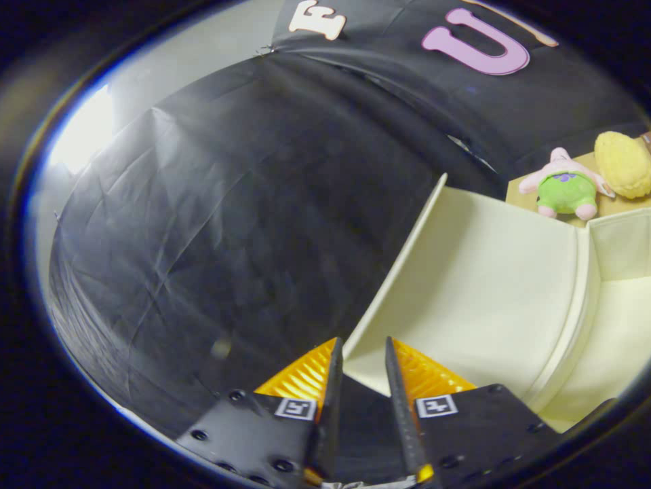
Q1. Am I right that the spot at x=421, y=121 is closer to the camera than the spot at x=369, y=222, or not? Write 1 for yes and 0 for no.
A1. 0

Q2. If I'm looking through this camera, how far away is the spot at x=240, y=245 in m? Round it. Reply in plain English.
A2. Around 0.48 meters.

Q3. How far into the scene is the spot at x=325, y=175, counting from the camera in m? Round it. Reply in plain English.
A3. I'd say 0.54 meters.

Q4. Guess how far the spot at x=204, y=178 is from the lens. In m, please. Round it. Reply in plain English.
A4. About 0.51 meters from the camera.

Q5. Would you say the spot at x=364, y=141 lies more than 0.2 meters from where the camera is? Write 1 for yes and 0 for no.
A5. 1

